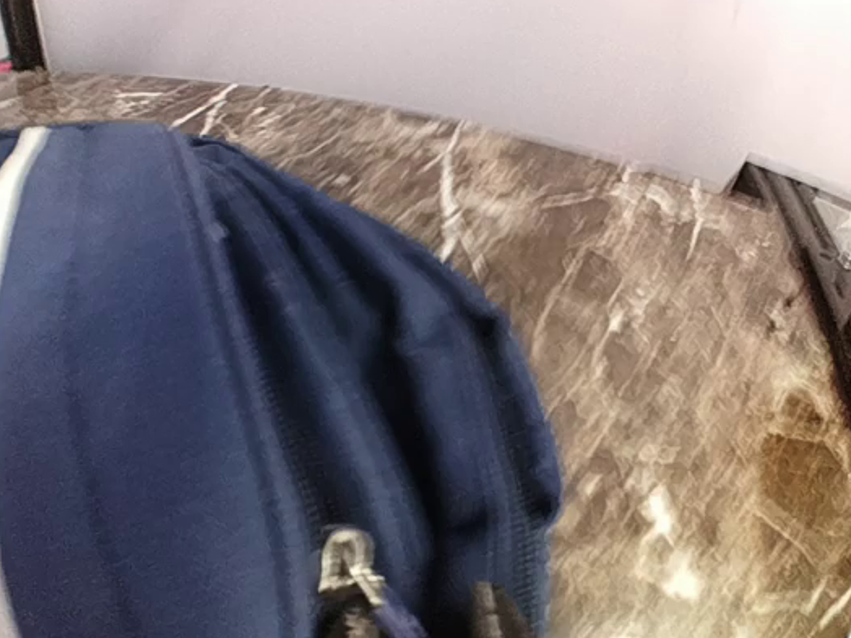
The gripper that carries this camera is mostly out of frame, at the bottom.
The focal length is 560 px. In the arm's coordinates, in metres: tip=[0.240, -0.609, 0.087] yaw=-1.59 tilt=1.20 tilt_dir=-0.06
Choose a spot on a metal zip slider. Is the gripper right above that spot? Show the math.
Metal zip slider: at (343, 562)
Spot straight below the gripper: (420, 624)
Gap right in the picture: about -0.015 m
Gap up in the picture: about 0.009 m
Picture right, in the arm's axes = (cos(yaw), sin(yaw)) = (cos(-1.59), sin(-1.59)) = (-0.019, -1.000)
Picture up, in the arm's axes = (-sin(yaw), cos(yaw)) = (1.000, -0.019)
Move = gap right * picture right + gap up * picture up = -0.015 * (-0.019, -1.000) + 0.009 * (1.000, -0.019) = (0.009, 0.015) m
Goal = tip + move = (0.240, -0.609) + (0.009, 0.015) = (0.249, -0.594) m
Length of the move = sqrt(0.009^2 + 0.015^2) = 0.017 m
Lined up (within 0.02 m)? 0.017 < 0.02, so yes
